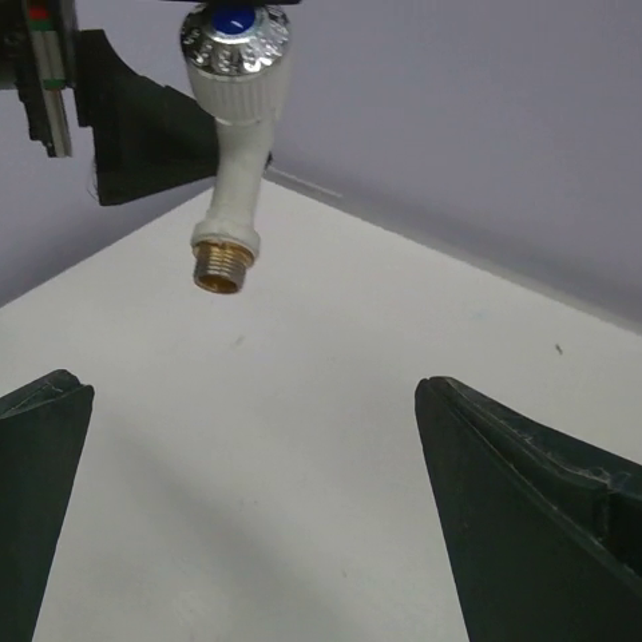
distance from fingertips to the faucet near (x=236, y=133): 11.7 cm
